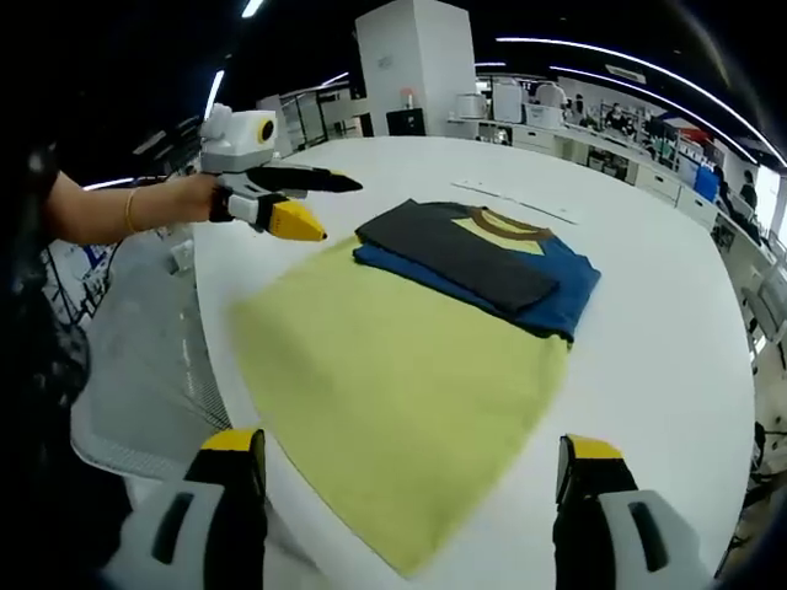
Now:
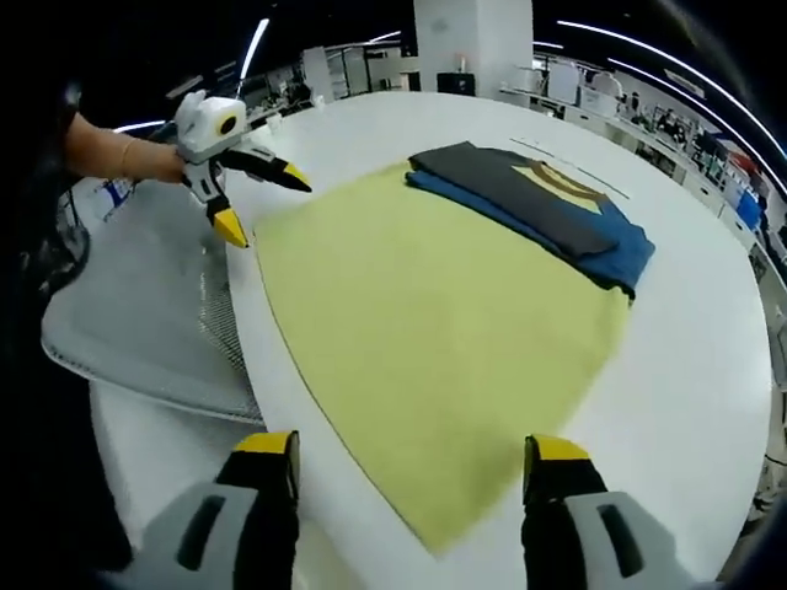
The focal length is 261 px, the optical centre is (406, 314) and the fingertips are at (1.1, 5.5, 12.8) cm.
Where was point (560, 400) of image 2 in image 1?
[499, 451]
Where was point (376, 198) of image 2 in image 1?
[328, 280]
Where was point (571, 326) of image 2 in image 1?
[507, 384]
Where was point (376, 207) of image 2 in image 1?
[329, 291]
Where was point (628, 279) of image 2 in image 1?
[567, 324]
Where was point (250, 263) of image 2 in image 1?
[227, 353]
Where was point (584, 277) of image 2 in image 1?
[522, 330]
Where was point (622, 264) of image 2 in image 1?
[562, 307]
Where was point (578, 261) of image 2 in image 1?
[515, 316]
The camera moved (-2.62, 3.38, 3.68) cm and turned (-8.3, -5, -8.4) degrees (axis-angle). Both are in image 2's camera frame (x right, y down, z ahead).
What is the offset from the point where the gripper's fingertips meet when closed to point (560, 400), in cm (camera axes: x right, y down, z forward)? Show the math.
In image 1: (499, 451)
Lens distortion: too large to triangulate
Estimated depth ≈ 13.5 cm
Right of the camera ≈ 9.5 cm
Down from the camera ≈ 5.3 cm
From the fingertips = (right, down, depth) − fingertips = (9.5, 5.3, 13.5) − (1.1, 5.5, 12.8) = (8.4, -0.2, 0.7) cm
Would closing now pinch that exact spot? no
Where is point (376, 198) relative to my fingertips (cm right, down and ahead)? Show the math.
In image 1: (328, 280)
Lens distortion: too large to triangulate
Estimated depth ≈ 28.3 cm
Right of the camera ≈ -3.5 cm
Down from the camera ≈ -13.6 cm
From the fingertips = (right, down, depth) − fingertips = (-3.5, -13.6, 28.3) − (1.1, 5.5, 12.8) = (-4.6, -19.1, 15.5) cm
Would closing now pinch that exact spot? no
